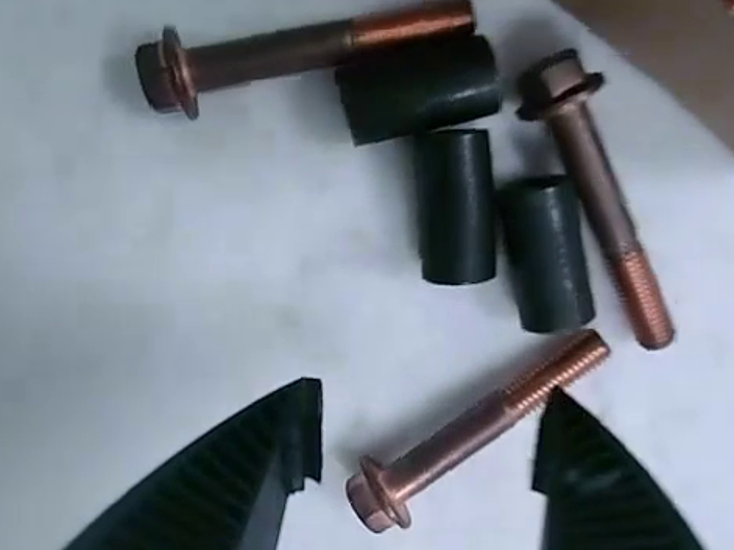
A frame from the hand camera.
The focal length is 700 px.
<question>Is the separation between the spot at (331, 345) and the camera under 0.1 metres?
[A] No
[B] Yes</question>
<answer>A</answer>
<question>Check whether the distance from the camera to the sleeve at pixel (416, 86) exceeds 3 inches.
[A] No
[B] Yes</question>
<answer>B</answer>
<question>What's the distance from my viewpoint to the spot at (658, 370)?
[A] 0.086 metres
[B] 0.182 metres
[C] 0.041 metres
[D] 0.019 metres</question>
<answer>B</answer>
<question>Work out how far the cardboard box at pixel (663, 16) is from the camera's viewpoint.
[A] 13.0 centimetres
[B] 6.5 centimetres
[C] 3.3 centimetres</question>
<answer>A</answer>
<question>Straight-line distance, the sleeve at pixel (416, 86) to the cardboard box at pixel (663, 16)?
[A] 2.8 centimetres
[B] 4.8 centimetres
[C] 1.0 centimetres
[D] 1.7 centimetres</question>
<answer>B</answer>
